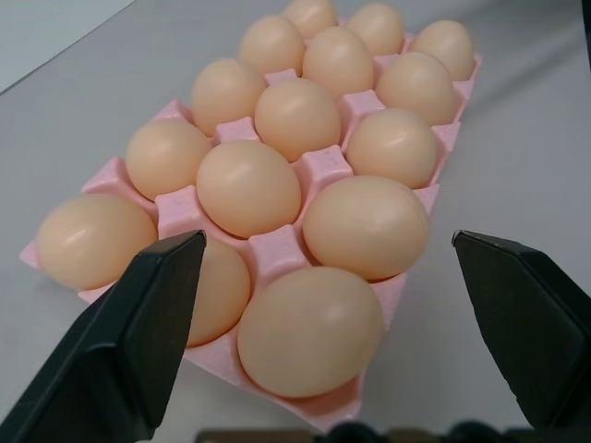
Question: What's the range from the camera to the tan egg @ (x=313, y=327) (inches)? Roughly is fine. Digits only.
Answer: 4

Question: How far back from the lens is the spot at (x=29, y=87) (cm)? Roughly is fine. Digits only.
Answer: 25

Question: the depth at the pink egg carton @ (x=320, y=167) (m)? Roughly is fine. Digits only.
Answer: 0.15

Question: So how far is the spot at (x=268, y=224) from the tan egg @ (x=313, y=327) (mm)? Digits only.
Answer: 49

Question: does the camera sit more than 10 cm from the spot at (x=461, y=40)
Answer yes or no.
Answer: Yes

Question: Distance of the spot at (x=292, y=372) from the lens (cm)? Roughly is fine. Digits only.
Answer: 10

